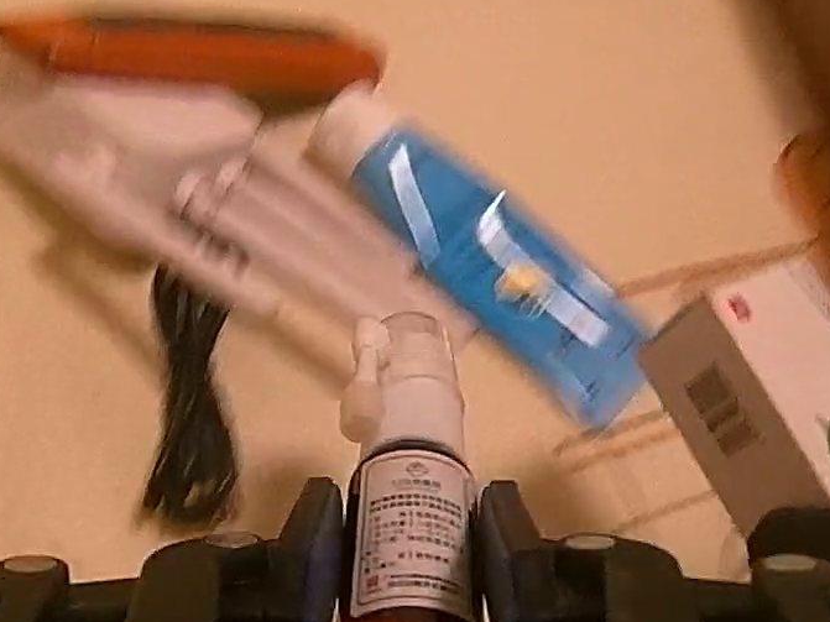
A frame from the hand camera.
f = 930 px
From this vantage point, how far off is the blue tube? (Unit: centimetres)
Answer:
30.2
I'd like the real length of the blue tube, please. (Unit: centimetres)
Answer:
14.1
